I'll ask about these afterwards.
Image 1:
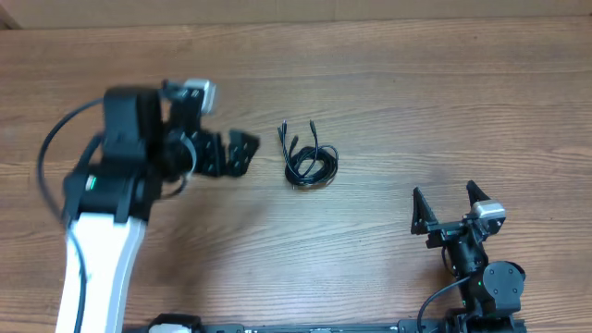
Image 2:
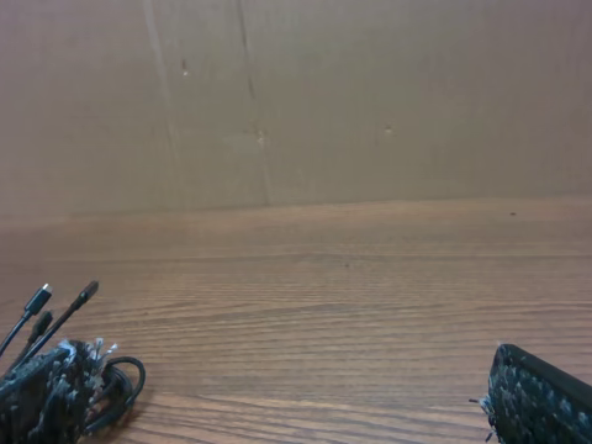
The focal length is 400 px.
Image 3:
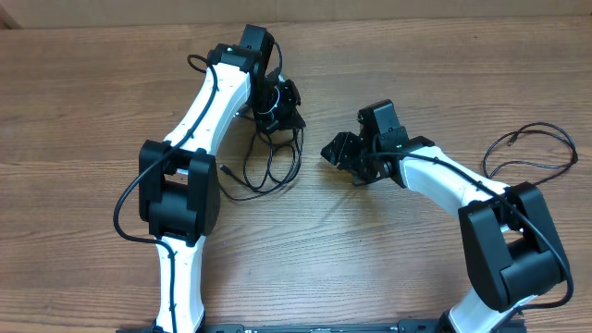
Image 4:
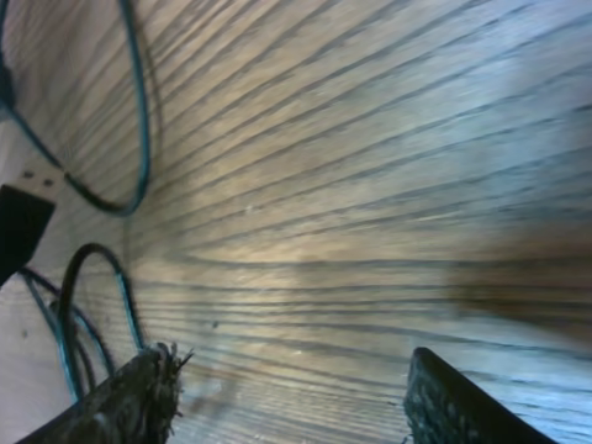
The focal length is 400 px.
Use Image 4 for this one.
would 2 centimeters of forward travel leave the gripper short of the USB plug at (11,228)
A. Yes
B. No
A
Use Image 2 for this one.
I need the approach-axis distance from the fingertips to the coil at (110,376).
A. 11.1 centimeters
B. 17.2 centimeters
B
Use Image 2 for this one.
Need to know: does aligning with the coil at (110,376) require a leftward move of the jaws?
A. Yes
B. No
A
